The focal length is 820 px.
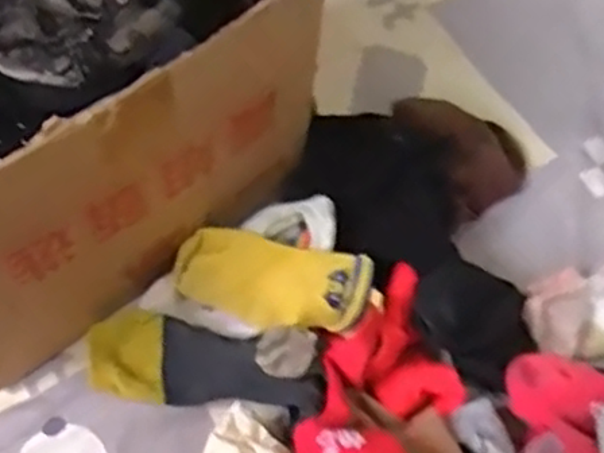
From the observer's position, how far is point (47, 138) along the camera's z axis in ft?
1.370

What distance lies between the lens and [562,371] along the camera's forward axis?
553 mm

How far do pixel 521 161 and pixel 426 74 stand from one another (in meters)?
0.118

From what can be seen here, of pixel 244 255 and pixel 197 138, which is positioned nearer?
pixel 197 138

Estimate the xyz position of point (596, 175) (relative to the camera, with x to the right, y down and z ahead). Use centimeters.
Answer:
(23.1, -4.0, 70.3)

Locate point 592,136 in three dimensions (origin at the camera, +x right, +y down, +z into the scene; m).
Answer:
(0.234, -0.073, 0.721)

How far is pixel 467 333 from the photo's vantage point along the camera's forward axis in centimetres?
55.5

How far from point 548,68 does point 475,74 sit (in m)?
0.060

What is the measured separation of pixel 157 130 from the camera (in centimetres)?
47.6

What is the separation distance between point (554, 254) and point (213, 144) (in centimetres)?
29.8

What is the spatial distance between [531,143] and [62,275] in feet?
1.355

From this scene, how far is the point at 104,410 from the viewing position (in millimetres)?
549

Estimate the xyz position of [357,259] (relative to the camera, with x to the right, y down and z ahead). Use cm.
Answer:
(3.6, 2.3, 57.1)

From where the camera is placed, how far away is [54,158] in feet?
1.403

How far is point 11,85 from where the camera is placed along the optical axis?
0.444m

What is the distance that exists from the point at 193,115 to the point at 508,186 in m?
0.315

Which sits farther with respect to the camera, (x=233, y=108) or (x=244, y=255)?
(x=244, y=255)

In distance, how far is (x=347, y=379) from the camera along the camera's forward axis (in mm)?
546

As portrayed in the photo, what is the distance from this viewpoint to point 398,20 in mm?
779

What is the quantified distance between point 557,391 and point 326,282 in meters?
0.156
